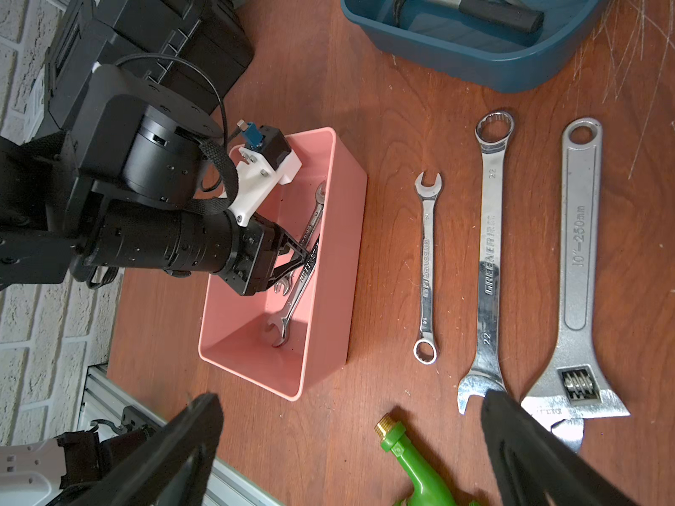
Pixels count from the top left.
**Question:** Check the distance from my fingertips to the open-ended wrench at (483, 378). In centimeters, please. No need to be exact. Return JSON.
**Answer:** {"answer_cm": 19}

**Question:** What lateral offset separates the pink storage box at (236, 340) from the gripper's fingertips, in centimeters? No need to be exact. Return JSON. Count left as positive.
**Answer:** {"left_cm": 15}

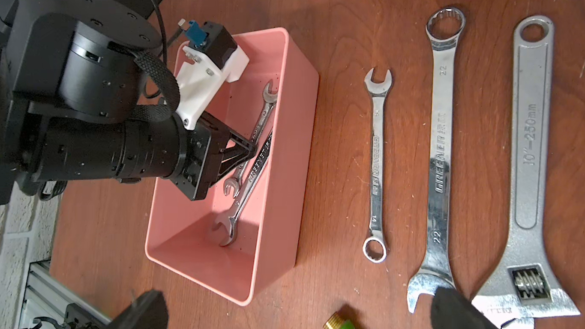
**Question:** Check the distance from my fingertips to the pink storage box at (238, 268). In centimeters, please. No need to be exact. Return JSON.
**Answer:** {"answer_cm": 24}

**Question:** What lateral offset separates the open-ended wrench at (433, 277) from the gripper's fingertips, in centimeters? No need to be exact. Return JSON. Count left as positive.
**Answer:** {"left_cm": -11}

